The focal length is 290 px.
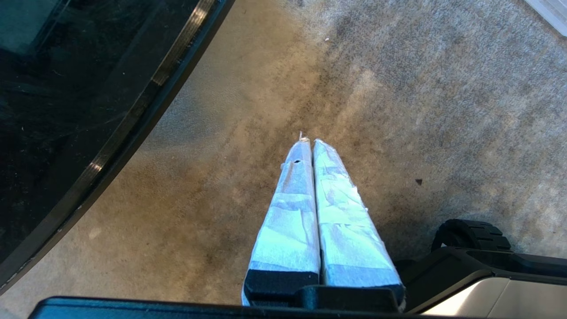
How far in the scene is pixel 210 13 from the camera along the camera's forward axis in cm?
10.0

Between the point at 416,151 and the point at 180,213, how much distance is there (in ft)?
1.55

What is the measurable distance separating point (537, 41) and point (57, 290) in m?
1.05

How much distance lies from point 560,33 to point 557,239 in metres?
0.40

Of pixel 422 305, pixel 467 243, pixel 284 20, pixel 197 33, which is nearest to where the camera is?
pixel 197 33

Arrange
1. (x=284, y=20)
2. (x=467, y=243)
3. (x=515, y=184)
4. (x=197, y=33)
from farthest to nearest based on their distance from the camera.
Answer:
1. (x=515, y=184)
2. (x=284, y=20)
3. (x=467, y=243)
4. (x=197, y=33)

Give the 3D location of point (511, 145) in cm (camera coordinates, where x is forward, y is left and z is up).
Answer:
(54.8, -44.2, 3.9)

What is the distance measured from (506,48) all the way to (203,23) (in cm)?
63.4

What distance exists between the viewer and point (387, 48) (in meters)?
0.52

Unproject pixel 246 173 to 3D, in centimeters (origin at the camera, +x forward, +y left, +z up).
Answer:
(55.2, 7.0, -1.7)

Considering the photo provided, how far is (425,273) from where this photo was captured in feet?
1.19

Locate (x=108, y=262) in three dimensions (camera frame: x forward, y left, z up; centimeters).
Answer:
(57.2, 34.9, -19.4)

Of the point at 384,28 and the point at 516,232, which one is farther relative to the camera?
the point at 516,232

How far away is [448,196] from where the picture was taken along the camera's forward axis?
22.08 inches

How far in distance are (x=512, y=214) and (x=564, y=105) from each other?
226mm

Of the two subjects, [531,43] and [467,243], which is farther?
[531,43]

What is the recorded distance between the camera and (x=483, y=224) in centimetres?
48.6

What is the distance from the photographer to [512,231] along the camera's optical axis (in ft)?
1.87

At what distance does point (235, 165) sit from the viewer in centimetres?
54.9

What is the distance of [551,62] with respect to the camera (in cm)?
52.8

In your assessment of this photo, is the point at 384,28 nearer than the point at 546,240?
Yes

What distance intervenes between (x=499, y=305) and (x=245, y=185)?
411mm

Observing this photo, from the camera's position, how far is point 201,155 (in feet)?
1.79
